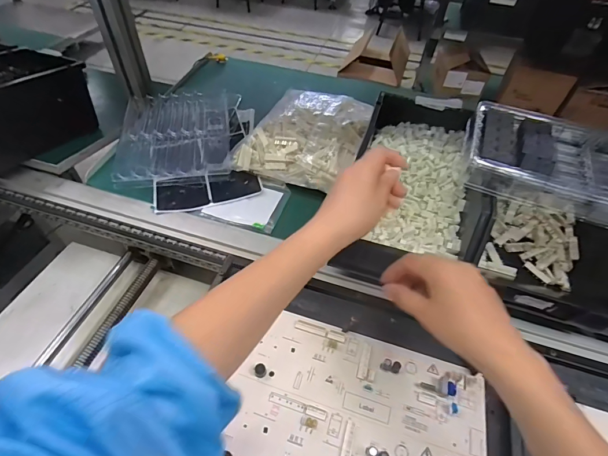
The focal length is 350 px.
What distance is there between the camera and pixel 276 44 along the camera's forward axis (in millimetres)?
2476

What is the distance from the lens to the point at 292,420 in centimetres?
33.8

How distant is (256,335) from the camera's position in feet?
0.890

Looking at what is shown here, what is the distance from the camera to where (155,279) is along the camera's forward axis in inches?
21.98

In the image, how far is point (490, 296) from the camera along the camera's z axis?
292 mm

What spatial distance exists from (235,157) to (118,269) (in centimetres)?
25.4

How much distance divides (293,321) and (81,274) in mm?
395

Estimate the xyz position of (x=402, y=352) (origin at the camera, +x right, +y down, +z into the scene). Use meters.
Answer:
(0.111, 0.139, 0.391)

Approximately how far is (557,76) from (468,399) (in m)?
1.742

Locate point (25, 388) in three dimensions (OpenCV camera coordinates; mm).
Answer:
(-136, 78, 165)

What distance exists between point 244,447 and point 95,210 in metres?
0.387

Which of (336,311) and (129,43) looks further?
(129,43)

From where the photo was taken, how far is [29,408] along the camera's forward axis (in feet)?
0.529

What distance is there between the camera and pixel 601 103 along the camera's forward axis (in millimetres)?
1641

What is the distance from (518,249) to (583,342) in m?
0.132

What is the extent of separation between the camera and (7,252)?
918 mm

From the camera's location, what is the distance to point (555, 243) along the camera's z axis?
465 mm

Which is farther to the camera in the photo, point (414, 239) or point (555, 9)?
point (555, 9)

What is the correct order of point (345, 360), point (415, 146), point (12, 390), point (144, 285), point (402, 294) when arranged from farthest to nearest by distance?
point (144, 285) > point (415, 146) > point (345, 360) > point (402, 294) > point (12, 390)

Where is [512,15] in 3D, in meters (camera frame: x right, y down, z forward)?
(0.905, -0.923, 1.525)

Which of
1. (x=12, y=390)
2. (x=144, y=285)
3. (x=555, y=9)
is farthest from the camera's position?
(x=555, y=9)

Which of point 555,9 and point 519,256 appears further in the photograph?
point 555,9

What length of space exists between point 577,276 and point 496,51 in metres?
2.135
